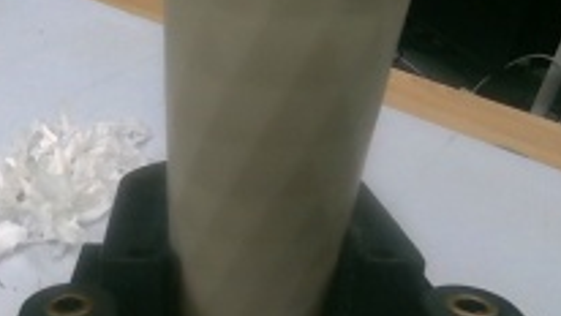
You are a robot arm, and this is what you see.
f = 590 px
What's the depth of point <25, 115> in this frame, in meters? 0.403 m
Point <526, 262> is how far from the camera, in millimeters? 337 mm
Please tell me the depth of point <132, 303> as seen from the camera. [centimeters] 7.5 cm
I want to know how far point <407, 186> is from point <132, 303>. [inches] 12.6 in
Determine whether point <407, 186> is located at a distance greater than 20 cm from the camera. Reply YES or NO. YES
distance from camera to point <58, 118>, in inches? 16.0 in
